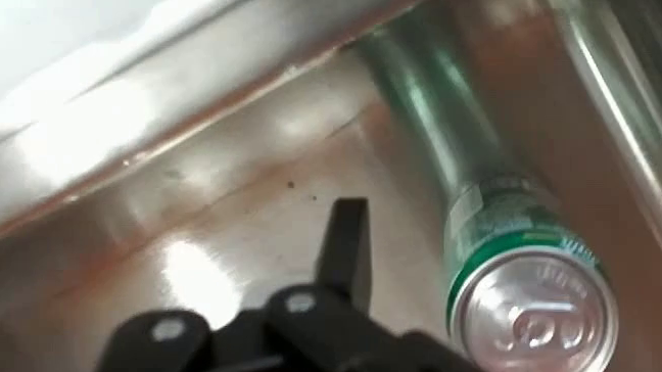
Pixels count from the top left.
Depth to the spot at (x=177, y=362), please.
(A) 16.3 cm
(B) 10.6 cm
(C) 6.9 cm
(D) 25.0 cm
Answer:
(B) 10.6 cm
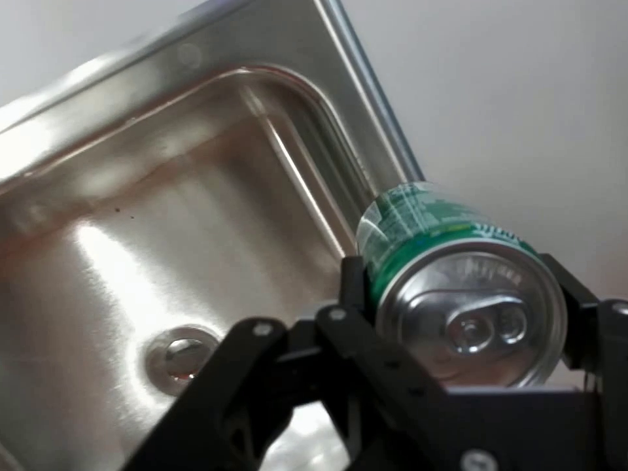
Depth to the spot at (x=136, y=149), please.
(A) 13.9 cm
(B) 57.1 cm
(C) 28.2 cm
Answer:
(C) 28.2 cm
